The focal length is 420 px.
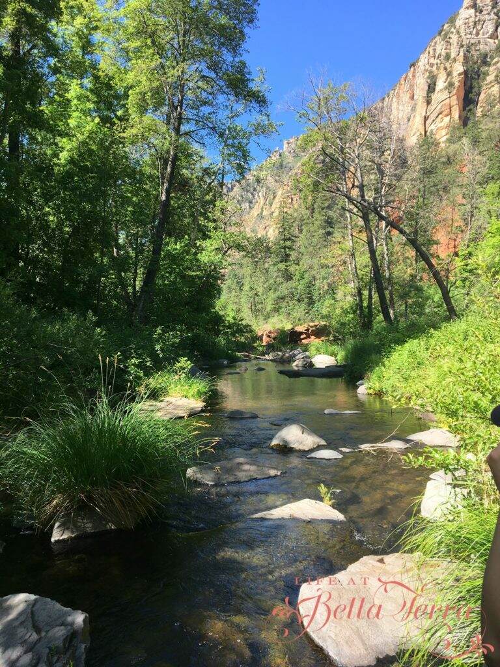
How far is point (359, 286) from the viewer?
77.0 feet

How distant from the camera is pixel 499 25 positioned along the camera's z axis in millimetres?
73562

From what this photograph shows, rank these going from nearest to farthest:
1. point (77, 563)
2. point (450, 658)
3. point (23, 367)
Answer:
point (450, 658), point (77, 563), point (23, 367)

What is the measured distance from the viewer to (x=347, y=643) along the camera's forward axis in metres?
2.71

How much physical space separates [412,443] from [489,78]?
77.1 m

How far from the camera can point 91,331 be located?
9094 mm

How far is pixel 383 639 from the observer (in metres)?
2.72

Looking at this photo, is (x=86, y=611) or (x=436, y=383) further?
(x=436, y=383)

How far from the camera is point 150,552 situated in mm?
4133

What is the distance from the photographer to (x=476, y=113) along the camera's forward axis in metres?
57.8

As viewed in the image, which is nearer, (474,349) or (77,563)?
(77,563)

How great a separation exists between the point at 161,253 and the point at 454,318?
10.2m

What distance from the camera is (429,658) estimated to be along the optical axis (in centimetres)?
253

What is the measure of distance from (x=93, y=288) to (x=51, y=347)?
7.96 meters

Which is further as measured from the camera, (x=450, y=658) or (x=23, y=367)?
(x=23, y=367)

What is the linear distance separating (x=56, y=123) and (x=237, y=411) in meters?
11.4

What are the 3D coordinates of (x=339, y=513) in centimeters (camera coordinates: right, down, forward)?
(104, 208, 486)

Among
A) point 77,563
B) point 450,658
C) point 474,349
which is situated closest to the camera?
point 450,658

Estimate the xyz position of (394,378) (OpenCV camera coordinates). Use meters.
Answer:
(4.14, 1.29, 12.02)

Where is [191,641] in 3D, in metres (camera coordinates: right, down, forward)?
(-0.40, 2.14, 2.91)

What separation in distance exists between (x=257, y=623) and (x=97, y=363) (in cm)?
697

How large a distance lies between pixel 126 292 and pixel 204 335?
5.85 metres

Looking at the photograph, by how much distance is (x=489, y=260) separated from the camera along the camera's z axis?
545 centimetres
